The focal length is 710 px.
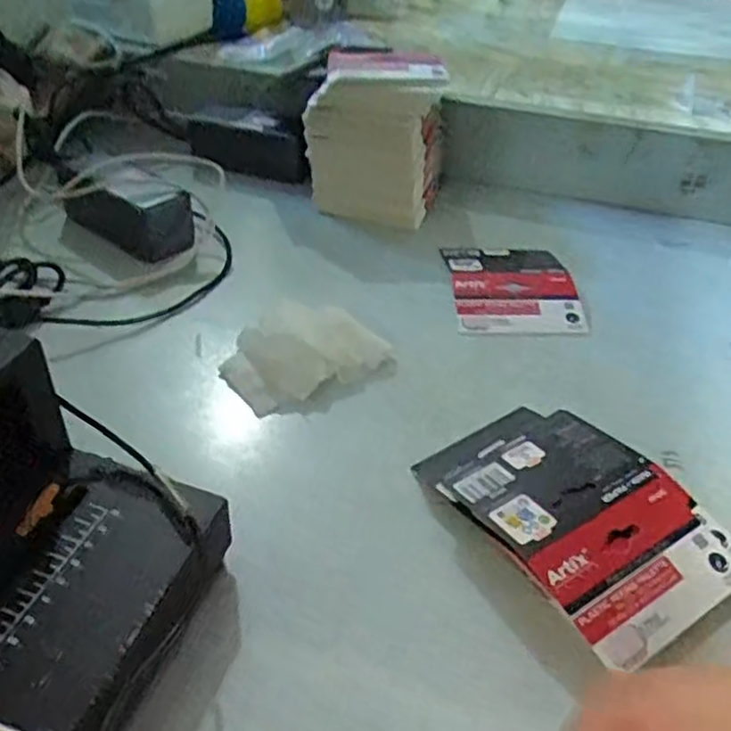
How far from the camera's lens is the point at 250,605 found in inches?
13.94

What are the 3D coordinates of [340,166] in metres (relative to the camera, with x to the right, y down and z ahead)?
(-0.023, -0.184, 0.659)

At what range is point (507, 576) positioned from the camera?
37.2 centimetres

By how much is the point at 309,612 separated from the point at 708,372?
0.347 metres

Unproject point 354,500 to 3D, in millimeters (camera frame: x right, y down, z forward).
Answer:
(-6, 79, 416)

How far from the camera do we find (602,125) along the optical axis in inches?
27.99

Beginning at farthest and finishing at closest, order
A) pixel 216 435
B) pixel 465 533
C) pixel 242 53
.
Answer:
pixel 242 53, pixel 216 435, pixel 465 533

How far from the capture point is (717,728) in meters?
0.195

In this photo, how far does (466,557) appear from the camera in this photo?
1.264 feet

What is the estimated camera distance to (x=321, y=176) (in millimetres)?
672

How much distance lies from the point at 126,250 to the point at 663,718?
535 mm

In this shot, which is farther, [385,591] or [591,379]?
[591,379]

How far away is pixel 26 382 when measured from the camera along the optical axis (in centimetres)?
32.9

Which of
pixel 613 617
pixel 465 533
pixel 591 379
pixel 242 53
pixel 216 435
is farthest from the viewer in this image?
pixel 242 53

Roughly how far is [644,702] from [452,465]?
214 millimetres

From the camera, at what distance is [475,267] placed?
0.597 metres

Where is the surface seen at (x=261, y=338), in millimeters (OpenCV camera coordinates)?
(-72, -19, 498)

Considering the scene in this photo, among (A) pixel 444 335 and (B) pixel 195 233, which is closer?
(A) pixel 444 335

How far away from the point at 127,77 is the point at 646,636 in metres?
0.745

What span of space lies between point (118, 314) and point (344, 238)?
0.220 metres

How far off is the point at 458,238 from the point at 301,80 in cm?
26.1

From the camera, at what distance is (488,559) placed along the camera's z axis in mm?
382

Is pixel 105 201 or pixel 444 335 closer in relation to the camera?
pixel 444 335
